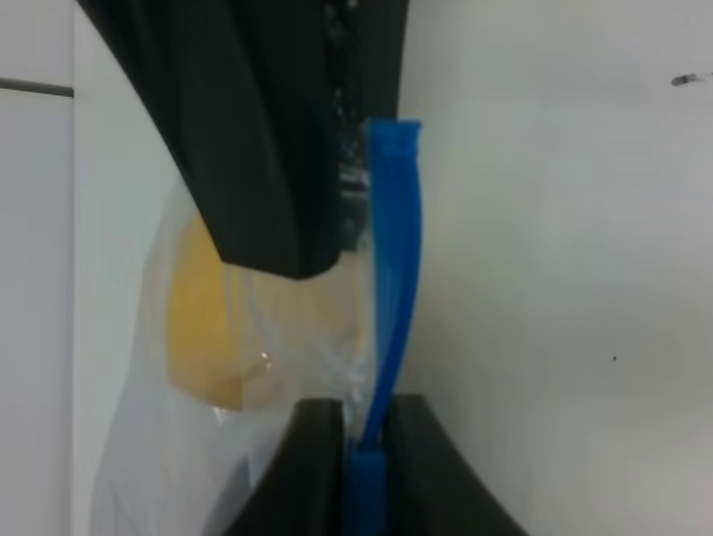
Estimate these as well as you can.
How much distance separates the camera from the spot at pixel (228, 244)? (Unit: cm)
12 centimetres.
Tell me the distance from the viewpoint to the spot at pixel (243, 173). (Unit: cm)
11 centimetres.
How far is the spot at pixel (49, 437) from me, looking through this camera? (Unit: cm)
47 centimetres.
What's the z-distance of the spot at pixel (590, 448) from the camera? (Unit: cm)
20 centimetres.
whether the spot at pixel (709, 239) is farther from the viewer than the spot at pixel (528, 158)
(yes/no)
No.
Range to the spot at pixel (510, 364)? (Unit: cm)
22 centimetres.
